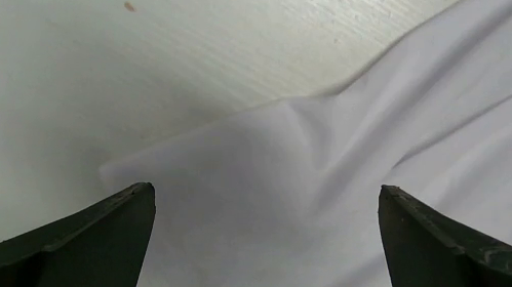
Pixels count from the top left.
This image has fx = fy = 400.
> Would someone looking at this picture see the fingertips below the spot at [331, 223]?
No.
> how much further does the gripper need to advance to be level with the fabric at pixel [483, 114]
11.1 cm.
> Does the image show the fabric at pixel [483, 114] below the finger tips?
No.
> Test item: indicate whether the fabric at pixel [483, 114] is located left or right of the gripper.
Right.
